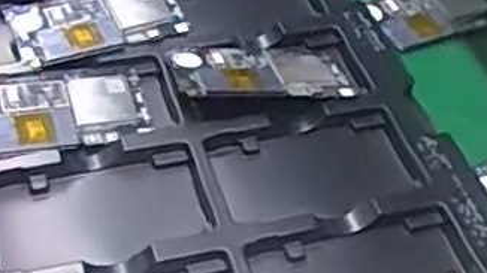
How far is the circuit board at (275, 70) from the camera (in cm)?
60.1
